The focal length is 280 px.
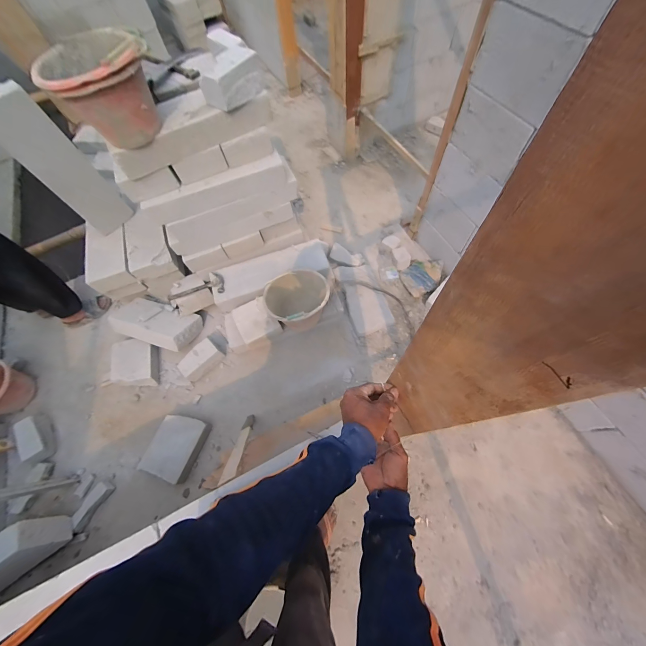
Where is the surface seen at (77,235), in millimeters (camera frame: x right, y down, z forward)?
(-1699, -606, 1930)

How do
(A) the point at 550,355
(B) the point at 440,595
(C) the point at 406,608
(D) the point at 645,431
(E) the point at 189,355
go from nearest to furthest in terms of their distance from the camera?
(A) the point at 550,355
(C) the point at 406,608
(D) the point at 645,431
(B) the point at 440,595
(E) the point at 189,355

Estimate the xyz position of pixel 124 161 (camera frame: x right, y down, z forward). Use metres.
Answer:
(-0.709, -0.576, 0.997)

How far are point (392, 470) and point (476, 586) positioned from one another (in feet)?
3.487

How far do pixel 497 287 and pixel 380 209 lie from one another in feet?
6.143

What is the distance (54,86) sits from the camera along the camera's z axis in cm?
76.8

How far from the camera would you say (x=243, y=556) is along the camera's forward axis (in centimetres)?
27.8

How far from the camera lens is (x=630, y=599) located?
1.046 m

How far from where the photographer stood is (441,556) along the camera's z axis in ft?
3.671

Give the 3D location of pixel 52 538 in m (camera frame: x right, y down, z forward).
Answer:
(-1.108, 0.881, 1.144)

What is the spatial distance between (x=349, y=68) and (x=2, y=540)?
2.734m

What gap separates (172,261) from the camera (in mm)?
1476

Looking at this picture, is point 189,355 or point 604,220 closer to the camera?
point 604,220

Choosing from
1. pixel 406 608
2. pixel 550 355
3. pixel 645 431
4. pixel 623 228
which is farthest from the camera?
pixel 645 431

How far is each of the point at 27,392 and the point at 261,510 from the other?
1.849m

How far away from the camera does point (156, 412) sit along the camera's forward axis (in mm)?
1448

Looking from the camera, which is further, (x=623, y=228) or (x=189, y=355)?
(x=189, y=355)

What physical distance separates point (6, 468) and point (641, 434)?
8.852 feet

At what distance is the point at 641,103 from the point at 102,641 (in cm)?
40.2

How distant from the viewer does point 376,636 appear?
1.075 feet

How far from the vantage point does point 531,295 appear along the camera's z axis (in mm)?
150

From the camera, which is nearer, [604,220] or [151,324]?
[604,220]

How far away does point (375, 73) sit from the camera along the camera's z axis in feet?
5.781
